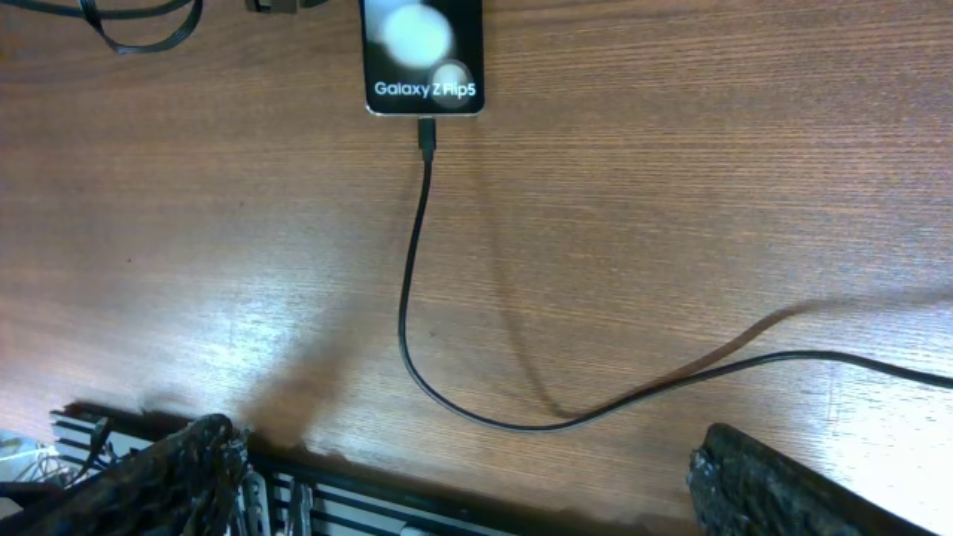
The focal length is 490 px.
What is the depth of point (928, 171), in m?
0.227
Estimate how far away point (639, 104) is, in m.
0.267
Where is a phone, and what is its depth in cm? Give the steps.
Position in the image: (422, 32)
Opposite edges: (364, 59), (483, 55)
Span in the image = sqrt((483 - 364)^2 + (59 - 55)^2) = 119 px
Real span ≈ 7.2 cm
Distance = focal length * real span / span in the image = 490 * 7.2 / 119 = 29.6 cm
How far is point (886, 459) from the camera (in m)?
0.256
